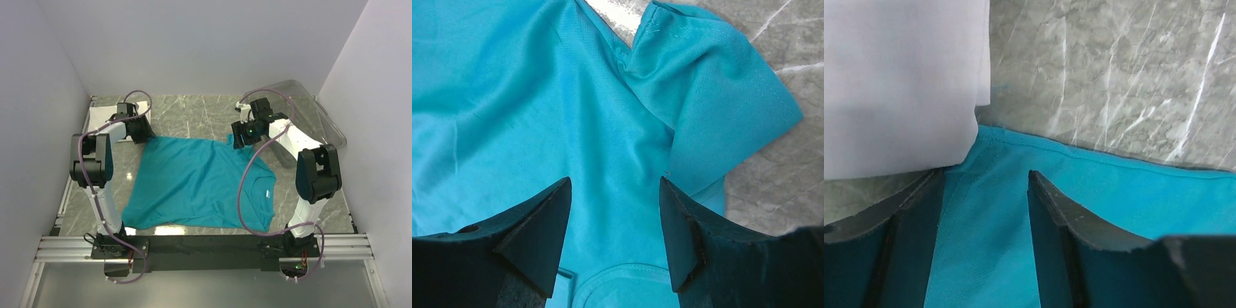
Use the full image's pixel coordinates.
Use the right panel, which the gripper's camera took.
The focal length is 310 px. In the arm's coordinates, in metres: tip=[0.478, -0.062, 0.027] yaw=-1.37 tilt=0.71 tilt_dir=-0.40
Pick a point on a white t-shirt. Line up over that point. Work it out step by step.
White t-shirt: pixel (866, 60)
Where the gripper would land: (976, 167)
Gap right in the picture ≈ -0.048 m
Gap up in the picture ≈ 0.057 m
Picture right, in the arm's axes = (cos(yaw), sin(yaw)) = (cos(-1.37), sin(-1.37)) = (0.199, -0.980)
Picture up, in the arm's axes = (-sin(yaw), cos(yaw)) = (0.980, 0.199)
Move = gap right · picture right + gap up · picture up = -0.048 · (0.199, -0.980) + 0.057 · (0.980, 0.199) = (0.046, 0.058) m
Target = tip + move = (0.478, -0.062) + (0.046, 0.058) = (0.524, -0.004) m
Distance to move = √(0.046² + 0.058²) = 0.074 m
Already lined up (within 0.02 m)? 0.074 ≥ 0.02, so no
